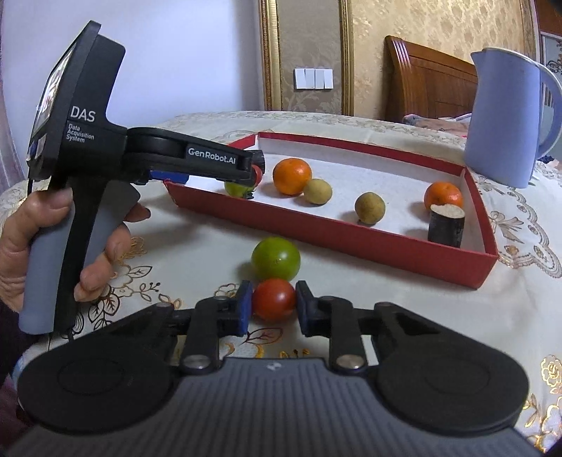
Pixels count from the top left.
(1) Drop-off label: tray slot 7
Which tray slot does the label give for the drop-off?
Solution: Slot 7
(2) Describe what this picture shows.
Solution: A black gripper reaches toward small round red and green items on a patterned tablecloth, while a hand holds a second gripper over a red-rimmed tray of other small items.
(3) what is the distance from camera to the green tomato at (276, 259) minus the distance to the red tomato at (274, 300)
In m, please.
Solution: 0.039 metres
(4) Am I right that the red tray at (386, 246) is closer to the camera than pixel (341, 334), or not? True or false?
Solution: false
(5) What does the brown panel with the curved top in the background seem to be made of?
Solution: Wood
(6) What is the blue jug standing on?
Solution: The tablecloth-covered table
